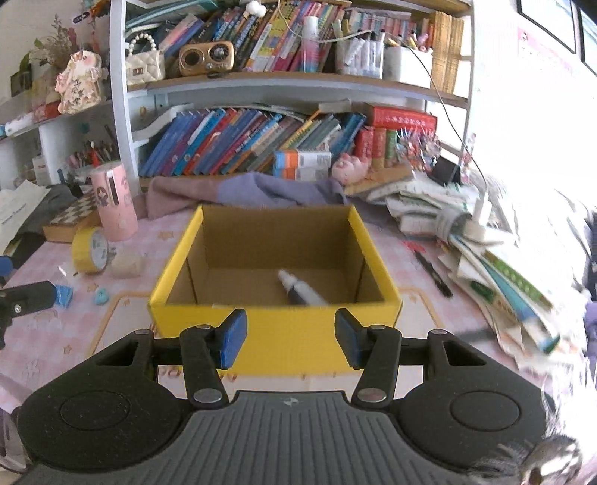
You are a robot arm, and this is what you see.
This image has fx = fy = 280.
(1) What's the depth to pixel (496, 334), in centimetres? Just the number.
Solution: 33.0
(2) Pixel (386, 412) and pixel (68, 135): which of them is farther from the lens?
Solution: pixel (68, 135)
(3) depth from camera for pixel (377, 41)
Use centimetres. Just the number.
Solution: 48.9
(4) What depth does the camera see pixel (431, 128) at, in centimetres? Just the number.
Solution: 70.5
